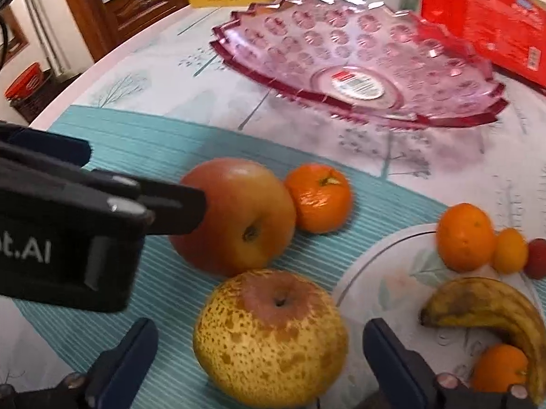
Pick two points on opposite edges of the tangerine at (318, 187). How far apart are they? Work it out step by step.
True size ≈ 4.4 cm
Edges: (311, 163), (332, 231)
Size in the image = √((332 - 311)² + (231 - 163)²) = 71 px
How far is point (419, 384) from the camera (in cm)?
6.8
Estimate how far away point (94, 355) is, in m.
0.162
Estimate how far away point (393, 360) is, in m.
0.082
